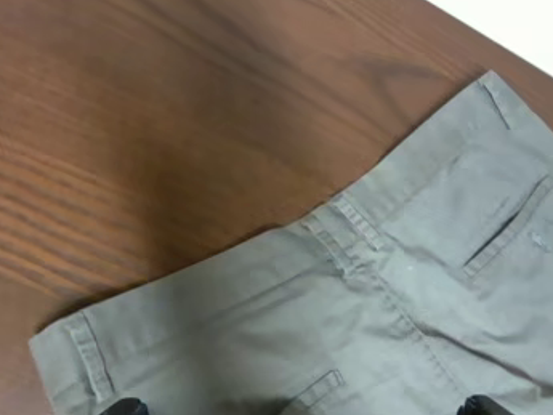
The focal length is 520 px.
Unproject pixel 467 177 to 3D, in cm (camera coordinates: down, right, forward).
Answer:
(-2.5, 16.1, 43.3)

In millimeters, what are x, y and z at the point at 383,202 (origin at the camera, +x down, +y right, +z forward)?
(-3, 84, 402)

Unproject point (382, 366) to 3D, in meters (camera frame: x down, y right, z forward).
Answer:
(0.114, 0.076, 0.365)

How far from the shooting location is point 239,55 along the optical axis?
0.398 m

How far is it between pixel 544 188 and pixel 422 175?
0.422ft

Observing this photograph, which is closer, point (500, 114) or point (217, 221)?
point (217, 221)

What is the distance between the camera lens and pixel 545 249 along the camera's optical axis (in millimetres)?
440

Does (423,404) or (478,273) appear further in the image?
(478,273)

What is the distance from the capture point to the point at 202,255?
0.348 metres

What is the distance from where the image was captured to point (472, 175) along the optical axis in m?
0.435

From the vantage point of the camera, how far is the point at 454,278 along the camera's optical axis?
404 millimetres

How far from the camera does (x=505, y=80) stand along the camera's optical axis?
0.478 meters

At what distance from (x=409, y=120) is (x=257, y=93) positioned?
0.428ft

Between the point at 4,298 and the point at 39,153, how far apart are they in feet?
0.301

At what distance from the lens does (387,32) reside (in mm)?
447

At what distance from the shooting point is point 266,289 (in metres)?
0.355

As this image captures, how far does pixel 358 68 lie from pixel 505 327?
242mm

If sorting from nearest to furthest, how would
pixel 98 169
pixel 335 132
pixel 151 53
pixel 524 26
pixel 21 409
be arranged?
pixel 21 409 < pixel 98 169 < pixel 151 53 < pixel 335 132 < pixel 524 26

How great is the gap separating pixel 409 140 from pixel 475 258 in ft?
0.363

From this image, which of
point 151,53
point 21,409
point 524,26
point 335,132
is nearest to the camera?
point 21,409

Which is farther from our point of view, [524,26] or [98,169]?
[524,26]

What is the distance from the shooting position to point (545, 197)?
455mm

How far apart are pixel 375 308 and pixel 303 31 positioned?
0.736 ft
